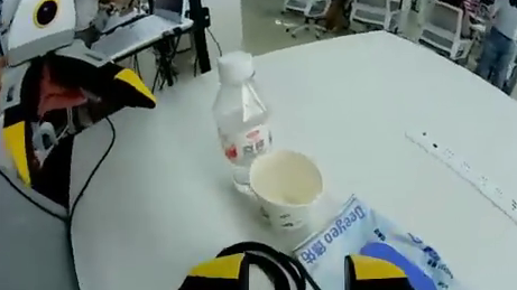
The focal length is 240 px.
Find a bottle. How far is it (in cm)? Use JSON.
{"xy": [239, 133], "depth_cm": 22.9}
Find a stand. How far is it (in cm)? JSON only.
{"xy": [201, 37], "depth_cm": 60.9}
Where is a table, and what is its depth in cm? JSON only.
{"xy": [369, 102], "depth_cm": 47.3}
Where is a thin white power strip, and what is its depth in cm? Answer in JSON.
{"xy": [468, 178], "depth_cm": 32.3}
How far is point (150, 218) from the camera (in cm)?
27.0
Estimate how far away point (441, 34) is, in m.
1.912
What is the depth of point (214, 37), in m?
1.775
